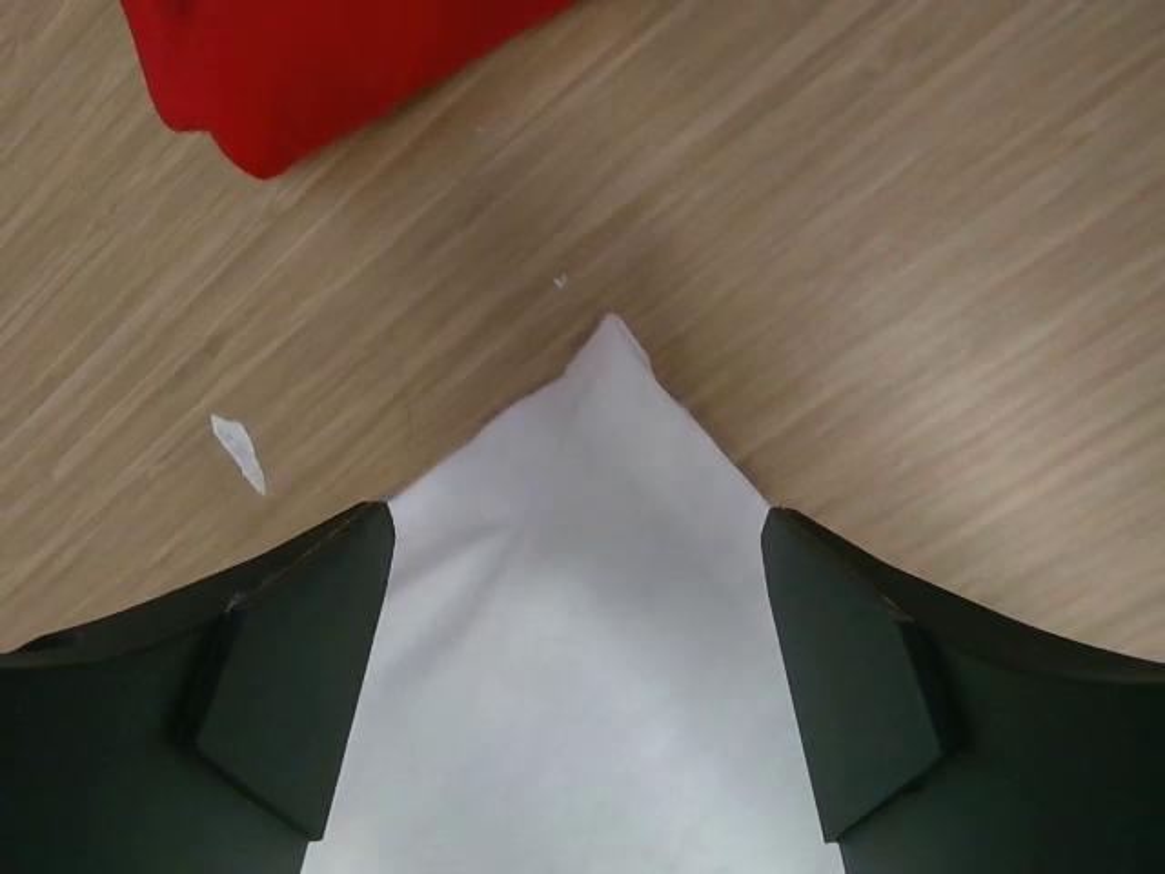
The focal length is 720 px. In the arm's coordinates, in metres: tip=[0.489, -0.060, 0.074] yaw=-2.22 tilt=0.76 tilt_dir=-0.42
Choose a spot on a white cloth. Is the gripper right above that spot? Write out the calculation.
White cloth: at (576, 709)
Going straight down, the gripper lands at: (617, 473)
Gap right in the image ≈ -0.012 m
Gap up in the image ≈ -0.075 m
Image right, in the arm's axes = (cos(yaw), sin(yaw)) = (cos(-2.22), sin(-2.22)) = (-0.605, -0.797)
Image up, in the arm's axes = (-sin(yaw), cos(yaw)) = (0.797, -0.605)
Move = gap right × image right + gap up × image up = -0.012 × (-0.605, -0.797) + (-0.075) × (0.797, -0.605) = (-0.053, 0.055) m
Target = tip + move = (0.489, -0.060) + (-0.053, 0.055) = (0.436, -0.005) m
Length of the move = √((-0.053)² + 0.055²) = 0.076 m
Lined up (within 0.02 m)? 0.076 ≥ 0.02, so no
